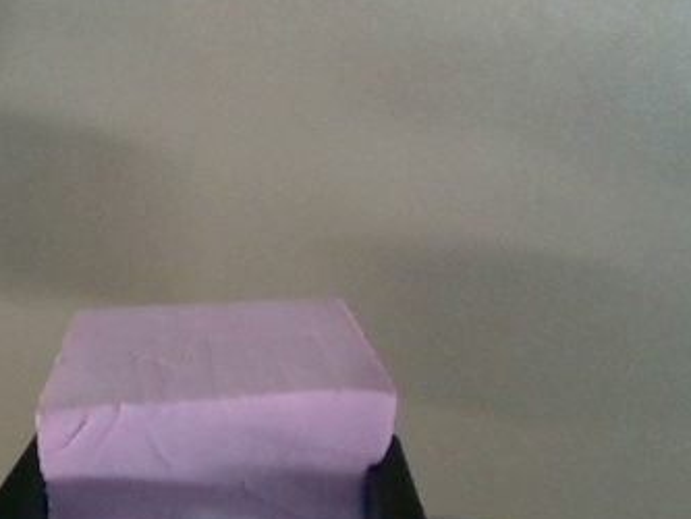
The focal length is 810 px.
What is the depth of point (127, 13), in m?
0.297
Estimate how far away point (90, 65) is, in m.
0.303
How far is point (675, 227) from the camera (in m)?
0.319
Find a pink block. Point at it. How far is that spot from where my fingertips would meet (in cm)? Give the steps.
Where the fingertips would meet: pixel (217, 495), depth ~ 16.4 cm
Pink block: pixel (212, 432), depth ~ 13.5 cm
Ahead = object depth - fingertip depth = 13.5 - 16.4 = -2.9 cm
Right of the fingertips ~ 0.1 cm
Down from the fingertips ~ -2.2 cm
Total distance = sqrt(ahead**2 + right**2 + down**2) = sqrt((-2.9)**2 + 0.1**2 + (-2.2)**2) = 3.6 cm
